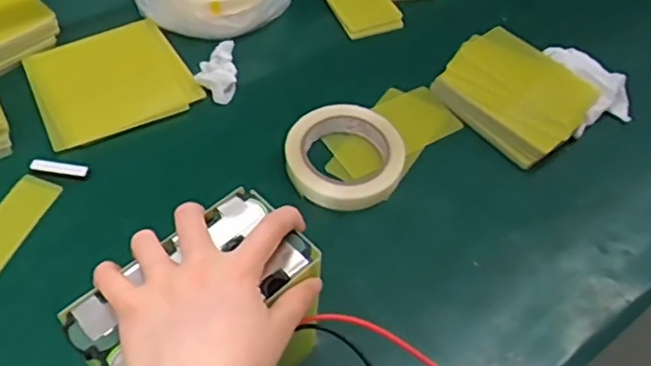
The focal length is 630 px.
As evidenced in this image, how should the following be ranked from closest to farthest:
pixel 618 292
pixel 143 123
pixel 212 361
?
pixel 212 361, pixel 618 292, pixel 143 123

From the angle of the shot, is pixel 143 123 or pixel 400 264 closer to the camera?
pixel 400 264

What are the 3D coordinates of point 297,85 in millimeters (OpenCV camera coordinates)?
(-30, -105, 675)

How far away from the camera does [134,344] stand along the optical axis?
31.9cm

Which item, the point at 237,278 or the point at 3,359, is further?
the point at 3,359

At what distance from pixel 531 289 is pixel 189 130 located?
0.35 m

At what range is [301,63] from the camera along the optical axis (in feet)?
2.28

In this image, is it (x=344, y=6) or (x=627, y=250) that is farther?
(x=344, y=6)

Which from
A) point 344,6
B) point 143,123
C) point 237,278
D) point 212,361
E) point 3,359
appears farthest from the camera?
point 344,6

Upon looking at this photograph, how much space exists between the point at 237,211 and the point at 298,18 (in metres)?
0.40

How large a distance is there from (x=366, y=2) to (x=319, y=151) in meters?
0.22

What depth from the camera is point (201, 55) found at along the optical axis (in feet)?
2.19

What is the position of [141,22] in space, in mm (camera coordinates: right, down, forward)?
(-200, -173, 680)

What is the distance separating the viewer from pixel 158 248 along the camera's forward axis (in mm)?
360

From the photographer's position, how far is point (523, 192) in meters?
0.60

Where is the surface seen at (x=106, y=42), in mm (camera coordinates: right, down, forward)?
(-230, -148, 659)

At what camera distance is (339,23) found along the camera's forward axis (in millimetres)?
730

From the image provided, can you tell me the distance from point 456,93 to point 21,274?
0.44 meters

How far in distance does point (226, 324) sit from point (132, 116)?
35.7cm

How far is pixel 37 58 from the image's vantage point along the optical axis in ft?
2.15

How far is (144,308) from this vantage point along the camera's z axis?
0.33 m

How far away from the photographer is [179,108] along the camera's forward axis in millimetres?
627

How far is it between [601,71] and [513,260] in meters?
0.25
